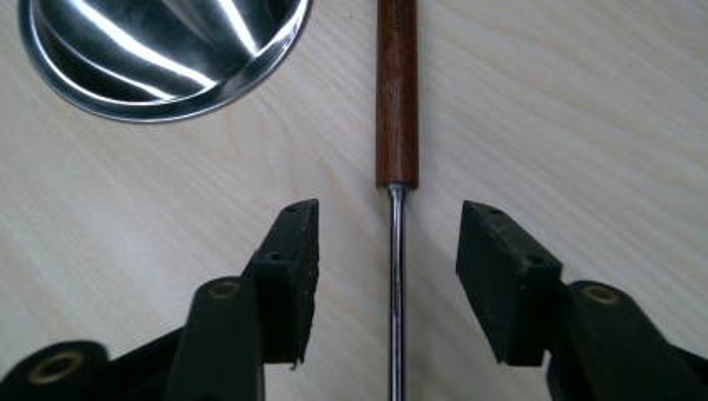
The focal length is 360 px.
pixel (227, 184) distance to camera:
16.2 centimeters
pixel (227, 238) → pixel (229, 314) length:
10.1 centimeters
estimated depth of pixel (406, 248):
15.5 centimeters
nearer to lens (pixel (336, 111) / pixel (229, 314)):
pixel (229, 314)
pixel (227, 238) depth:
15.8 centimeters
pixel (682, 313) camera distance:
14.4 centimeters
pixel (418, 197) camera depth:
15.9 centimeters
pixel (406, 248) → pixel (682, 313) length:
11.2 centimeters
